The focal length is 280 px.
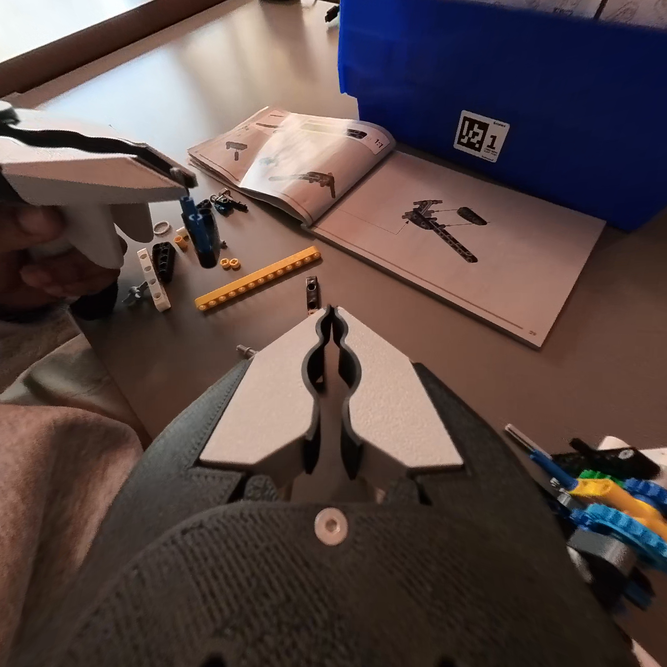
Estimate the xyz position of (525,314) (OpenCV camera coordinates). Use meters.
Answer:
(0.124, -0.012, 0.182)

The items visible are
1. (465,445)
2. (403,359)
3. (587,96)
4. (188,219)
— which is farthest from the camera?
(587,96)

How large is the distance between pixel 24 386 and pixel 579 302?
43.9cm

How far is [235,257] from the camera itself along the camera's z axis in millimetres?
235

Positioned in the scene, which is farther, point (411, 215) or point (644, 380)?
point (411, 215)

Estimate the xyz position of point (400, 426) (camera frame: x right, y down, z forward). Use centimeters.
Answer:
(1.7, 2.4, 7.3)

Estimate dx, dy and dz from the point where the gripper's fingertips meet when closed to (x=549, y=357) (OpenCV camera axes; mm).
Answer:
(132, 29, 18)

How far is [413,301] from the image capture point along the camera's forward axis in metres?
0.198

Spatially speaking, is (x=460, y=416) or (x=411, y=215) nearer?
(x=460, y=416)

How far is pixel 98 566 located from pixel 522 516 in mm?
78

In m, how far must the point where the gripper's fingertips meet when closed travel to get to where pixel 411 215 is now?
0.132

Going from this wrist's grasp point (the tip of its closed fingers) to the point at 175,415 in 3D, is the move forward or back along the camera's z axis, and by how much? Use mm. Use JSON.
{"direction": "forward", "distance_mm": 26}

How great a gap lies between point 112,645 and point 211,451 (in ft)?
0.105

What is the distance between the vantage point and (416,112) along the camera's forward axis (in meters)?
0.248

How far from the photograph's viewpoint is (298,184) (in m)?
0.237

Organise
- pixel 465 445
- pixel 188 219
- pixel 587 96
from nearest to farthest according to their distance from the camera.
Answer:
pixel 465 445, pixel 188 219, pixel 587 96

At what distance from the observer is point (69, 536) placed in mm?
132

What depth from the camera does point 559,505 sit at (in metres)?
0.118

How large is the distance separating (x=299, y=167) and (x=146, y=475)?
0.263 metres

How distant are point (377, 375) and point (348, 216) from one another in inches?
7.36

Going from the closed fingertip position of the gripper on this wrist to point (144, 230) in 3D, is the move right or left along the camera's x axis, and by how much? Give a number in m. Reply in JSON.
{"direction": "left", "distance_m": 0.116}

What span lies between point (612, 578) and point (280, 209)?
291 millimetres

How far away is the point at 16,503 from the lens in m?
0.117

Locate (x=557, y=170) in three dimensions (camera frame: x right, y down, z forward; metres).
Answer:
(0.165, -0.120, 0.206)

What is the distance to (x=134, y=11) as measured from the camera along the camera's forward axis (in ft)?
1.570

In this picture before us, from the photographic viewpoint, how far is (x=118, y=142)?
0.438ft

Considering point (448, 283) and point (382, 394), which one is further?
point (448, 283)
